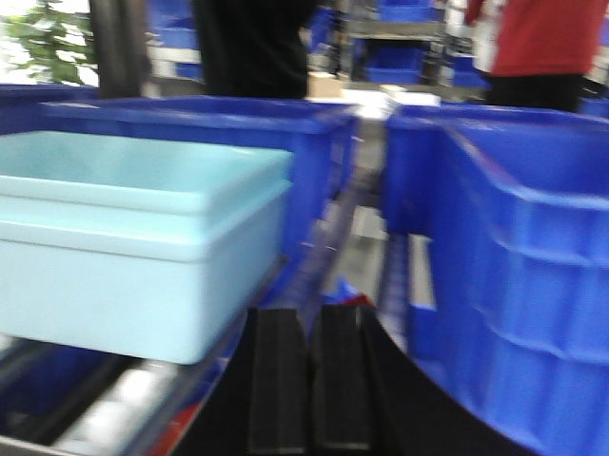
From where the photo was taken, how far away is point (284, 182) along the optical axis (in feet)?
1.674

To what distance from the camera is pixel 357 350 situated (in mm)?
97

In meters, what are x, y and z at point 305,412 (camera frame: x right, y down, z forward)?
(0.000, 0.034, 0.080)

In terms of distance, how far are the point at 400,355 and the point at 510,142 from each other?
21.95 inches

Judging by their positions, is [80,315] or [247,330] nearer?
[247,330]

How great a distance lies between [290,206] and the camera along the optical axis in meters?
0.532

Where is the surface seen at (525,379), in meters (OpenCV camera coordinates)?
(0.116, 0.088, 0.249)

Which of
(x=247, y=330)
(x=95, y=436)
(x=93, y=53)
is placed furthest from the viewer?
(x=93, y=53)

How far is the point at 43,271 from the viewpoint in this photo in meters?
0.338

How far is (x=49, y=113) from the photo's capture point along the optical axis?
2.002 feet

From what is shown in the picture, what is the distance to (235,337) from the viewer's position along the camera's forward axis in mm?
388

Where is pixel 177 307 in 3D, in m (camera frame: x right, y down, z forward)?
(-0.088, 0.066, 0.328)

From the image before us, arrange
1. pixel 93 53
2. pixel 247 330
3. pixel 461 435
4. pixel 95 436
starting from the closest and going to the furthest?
pixel 461 435
pixel 247 330
pixel 95 436
pixel 93 53

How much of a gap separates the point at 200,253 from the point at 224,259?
4.2cm

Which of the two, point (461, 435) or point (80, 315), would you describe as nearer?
point (461, 435)

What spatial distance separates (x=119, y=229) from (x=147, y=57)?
0.683 m

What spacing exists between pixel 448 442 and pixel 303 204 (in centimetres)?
46.8

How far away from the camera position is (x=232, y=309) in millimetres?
397

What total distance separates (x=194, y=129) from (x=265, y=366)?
1.611ft

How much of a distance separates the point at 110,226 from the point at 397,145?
17.52 inches

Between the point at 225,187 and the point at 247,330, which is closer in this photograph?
the point at 247,330

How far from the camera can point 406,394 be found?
0.081 meters

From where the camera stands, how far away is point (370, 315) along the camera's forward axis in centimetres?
11.0
